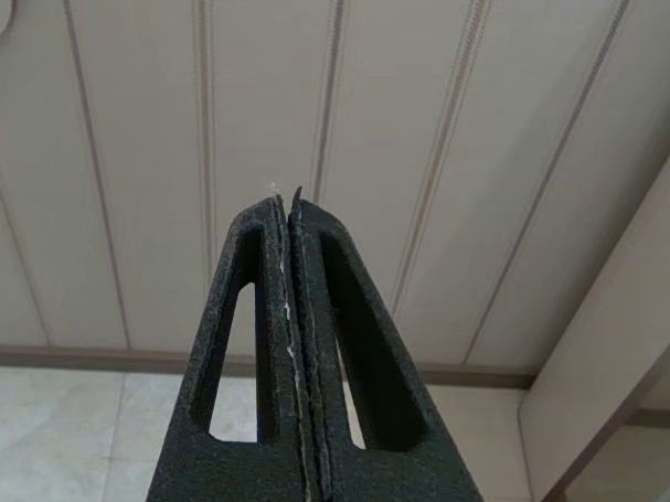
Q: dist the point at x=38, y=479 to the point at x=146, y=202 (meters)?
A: 0.475
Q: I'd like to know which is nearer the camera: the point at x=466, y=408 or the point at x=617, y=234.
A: point at x=617, y=234
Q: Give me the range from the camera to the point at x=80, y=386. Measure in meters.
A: 1.031
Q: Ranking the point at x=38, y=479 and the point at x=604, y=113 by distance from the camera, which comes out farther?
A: point at x=38, y=479
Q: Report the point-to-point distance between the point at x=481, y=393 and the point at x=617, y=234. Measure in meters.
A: 0.397
